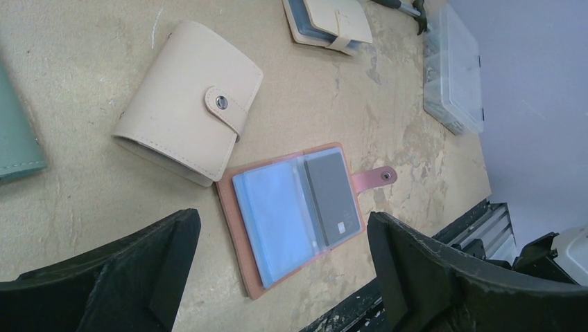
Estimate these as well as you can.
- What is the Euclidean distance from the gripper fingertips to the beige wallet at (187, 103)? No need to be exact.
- Approx. 110 mm
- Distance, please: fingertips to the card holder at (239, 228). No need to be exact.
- Approx. 98 mm
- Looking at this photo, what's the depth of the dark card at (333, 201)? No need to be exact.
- Approx. 304 mm
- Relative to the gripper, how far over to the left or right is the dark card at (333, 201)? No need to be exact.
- Right by 43 mm
